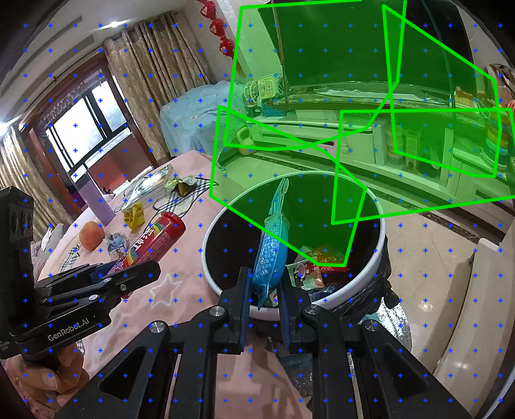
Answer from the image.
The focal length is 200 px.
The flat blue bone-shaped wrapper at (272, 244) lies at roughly 4.5 inches from the camera.
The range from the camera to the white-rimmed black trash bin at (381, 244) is 5.5 inches.
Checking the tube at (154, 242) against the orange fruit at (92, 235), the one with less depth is the tube.
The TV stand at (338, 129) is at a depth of 36.2 inches.
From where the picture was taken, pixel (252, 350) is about 6.3 inches away.
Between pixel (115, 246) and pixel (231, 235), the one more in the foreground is pixel (231, 235).
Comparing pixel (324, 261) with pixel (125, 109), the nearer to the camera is pixel (324, 261).
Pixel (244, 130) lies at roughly 66.1 inches from the camera.
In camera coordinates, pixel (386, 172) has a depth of 32.6 inches.
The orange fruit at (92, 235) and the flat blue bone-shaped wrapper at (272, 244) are 23.7 inches apart.
